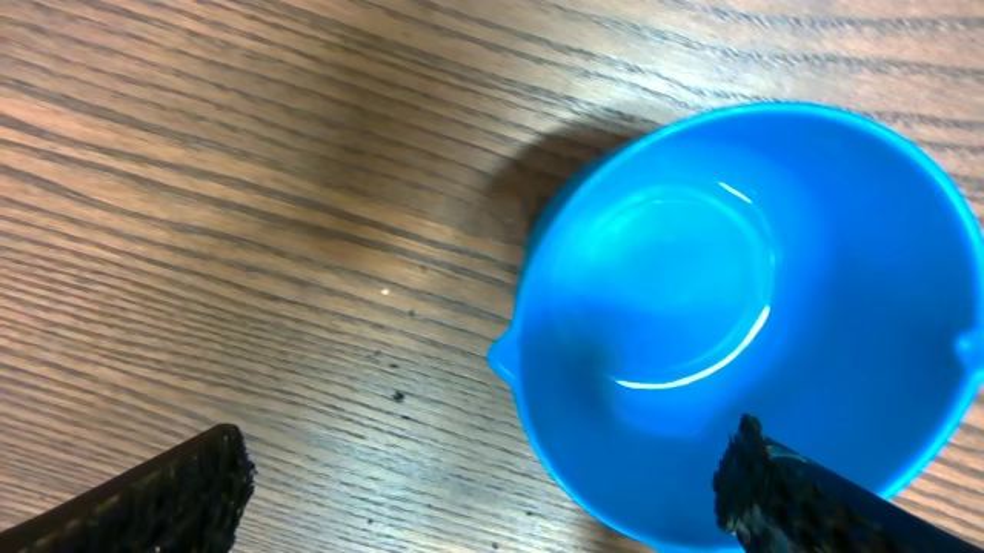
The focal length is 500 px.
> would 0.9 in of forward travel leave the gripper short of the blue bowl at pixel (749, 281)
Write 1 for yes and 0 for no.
1
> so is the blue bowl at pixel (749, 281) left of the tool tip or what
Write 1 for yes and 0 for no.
0
